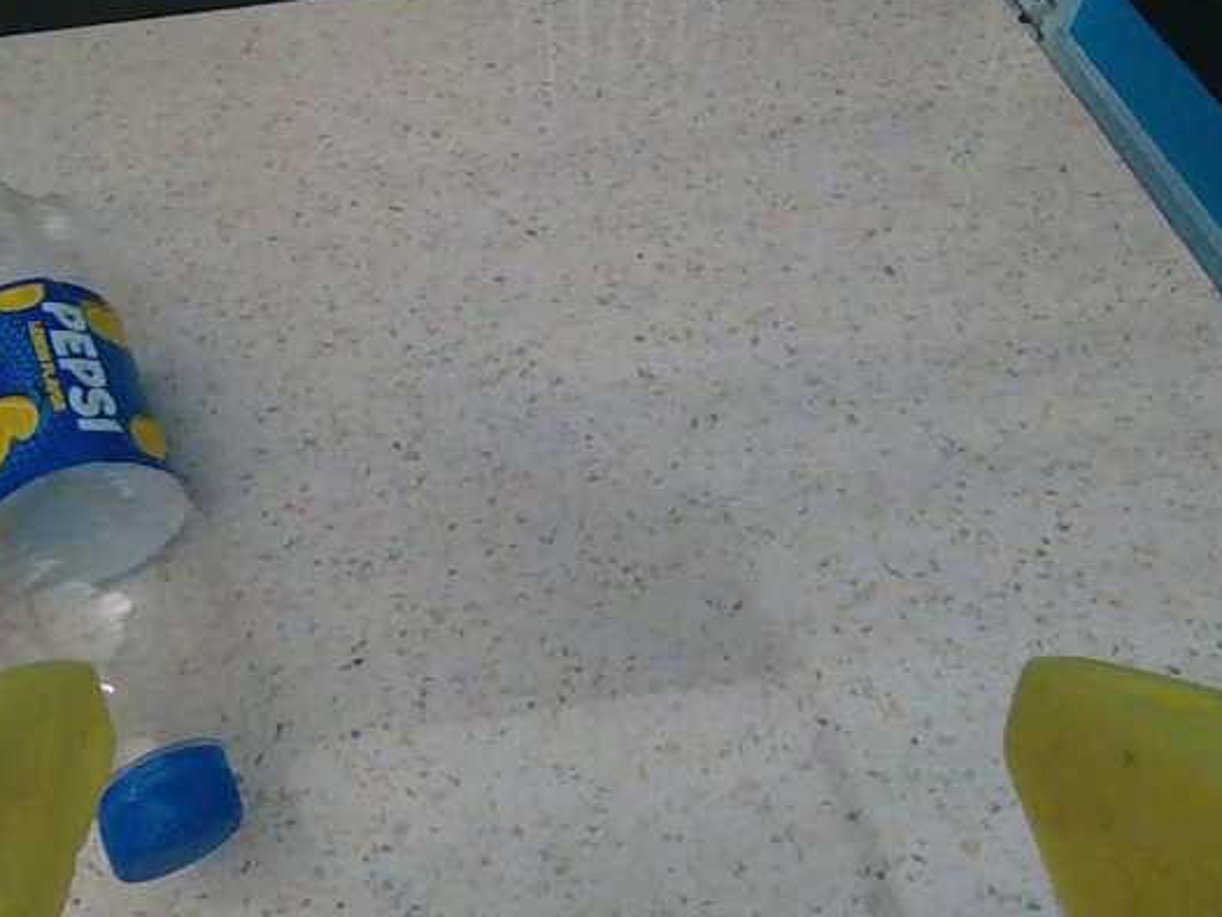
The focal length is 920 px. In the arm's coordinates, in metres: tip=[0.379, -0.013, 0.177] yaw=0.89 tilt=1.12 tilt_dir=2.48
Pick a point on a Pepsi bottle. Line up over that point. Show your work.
Pepsi bottle: pixel (38, 417)
Spot straight below the gripper: (582, 915)
Error right in the picture ≈ -0.143 m
Error up in the picture ≈ 0.111 m
Picture right, in the arm's axes = (cos(yaw), sin(yaw)) = (cos(0.89), sin(0.89)) = (0.629, 0.777)
Picture up, in the arm's axes = (-sin(yaw), cos(yaw)) = (-0.777, 0.629)
Move = error right * picture right + error up * picture up = -0.143 * (0.629, 0.777) + 0.111 * (-0.777, 0.629) = (-0.176, -0.041) m
Goal = tip + move = (0.379, -0.013) + (-0.176, -0.041) = (0.203, -0.054) m
Length of the move = sqrt((-0.176)^2 + (-0.041)^2) = 0.181 m
Lined up before moving (within 0.02 m)? 0.181 >= 0.02, so no
